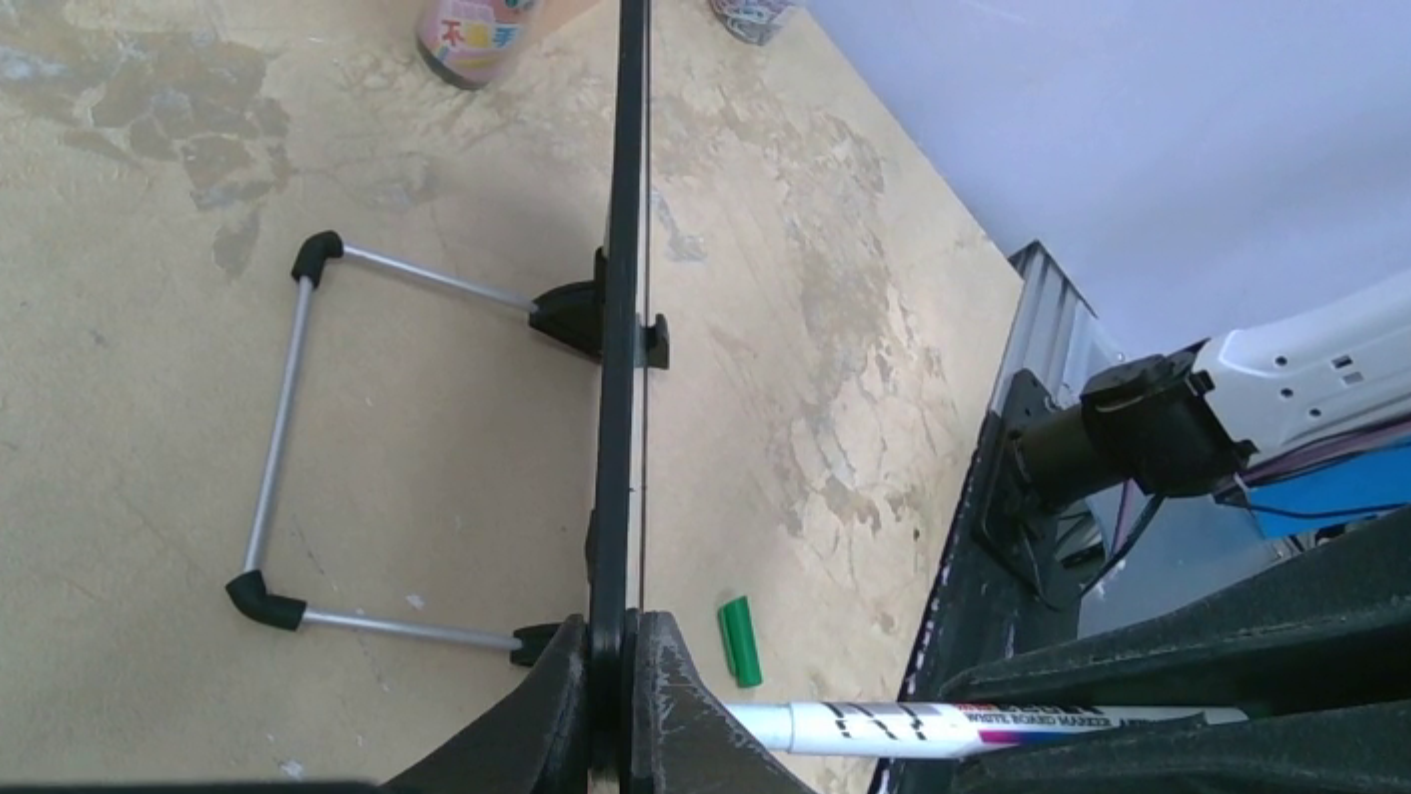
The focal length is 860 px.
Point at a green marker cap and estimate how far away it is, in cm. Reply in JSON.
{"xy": [740, 643], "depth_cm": 39.9}
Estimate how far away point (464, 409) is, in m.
0.362
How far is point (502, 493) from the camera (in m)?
0.358
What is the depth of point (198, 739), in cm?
25.9
